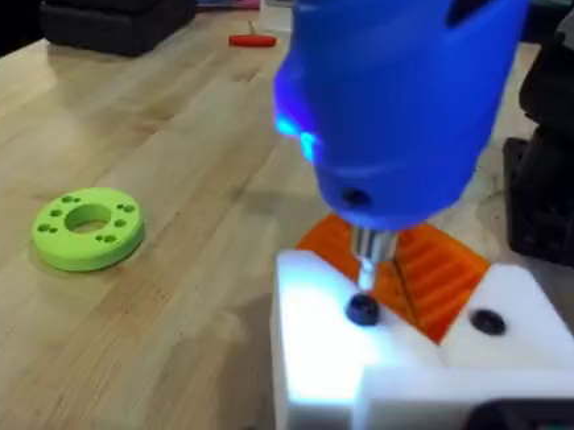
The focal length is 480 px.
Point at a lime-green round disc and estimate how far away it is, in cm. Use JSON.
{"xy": [90, 223], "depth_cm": 42.2}
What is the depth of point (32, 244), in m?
0.403
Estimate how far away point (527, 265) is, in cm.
40.6
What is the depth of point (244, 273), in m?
0.386
